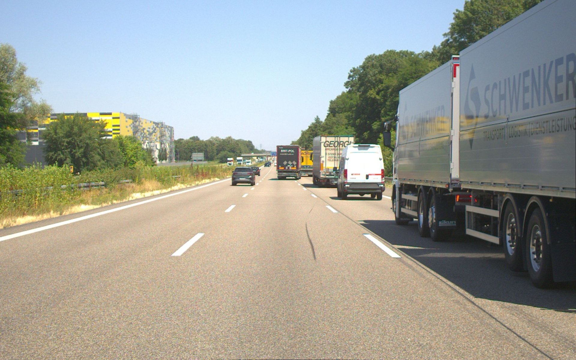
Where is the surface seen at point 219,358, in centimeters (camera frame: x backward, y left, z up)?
(-823, 53, -145)

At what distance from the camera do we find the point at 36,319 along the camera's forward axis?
10173mm

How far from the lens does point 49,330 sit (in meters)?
9.65

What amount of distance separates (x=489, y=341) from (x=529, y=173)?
487 centimetres

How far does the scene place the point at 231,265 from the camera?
16033 mm

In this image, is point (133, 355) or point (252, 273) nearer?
point (133, 355)

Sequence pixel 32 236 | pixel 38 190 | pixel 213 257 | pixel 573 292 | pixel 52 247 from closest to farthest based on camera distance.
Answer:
pixel 573 292 < pixel 213 257 < pixel 52 247 < pixel 32 236 < pixel 38 190

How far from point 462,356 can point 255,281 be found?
18.7ft

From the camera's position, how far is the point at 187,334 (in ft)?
31.0

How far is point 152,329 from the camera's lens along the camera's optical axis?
962 centimetres

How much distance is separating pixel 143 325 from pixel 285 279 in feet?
14.1

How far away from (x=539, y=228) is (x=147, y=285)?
515cm

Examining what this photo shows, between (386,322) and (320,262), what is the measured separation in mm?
6282

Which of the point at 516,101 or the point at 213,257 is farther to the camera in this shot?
the point at 213,257

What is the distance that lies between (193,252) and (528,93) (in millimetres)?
7014

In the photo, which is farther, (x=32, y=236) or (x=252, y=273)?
(x=32, y=236)

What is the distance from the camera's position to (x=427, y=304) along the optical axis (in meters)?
11.5

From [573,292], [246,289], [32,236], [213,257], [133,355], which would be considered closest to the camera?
[133,355]

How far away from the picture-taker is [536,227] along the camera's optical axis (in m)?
13.5

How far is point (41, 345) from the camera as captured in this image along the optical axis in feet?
29.0

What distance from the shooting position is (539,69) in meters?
13.1

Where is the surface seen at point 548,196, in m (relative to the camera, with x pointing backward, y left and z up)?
(-12.58, -3.21, -0.25)

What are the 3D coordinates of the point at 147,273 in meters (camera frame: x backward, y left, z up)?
(-14.72, 1.98, -1.38)
